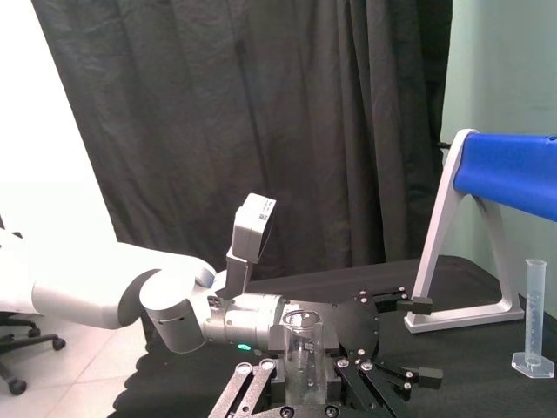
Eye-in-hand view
I need to know which of the point at (x=316, y=69) and the point at (x=497, y=397) is farther from the camera.
The point at (x=316, y=69) sits farther back.
is the point at (x=76, y=378) closer than 2.9 meters to the camera
Reply YES or NO.
YES
Calculate the distance from the point at (x=443, y=120) to the point at (x=76, y=378). Answer in metres.
About 2.021 meters.
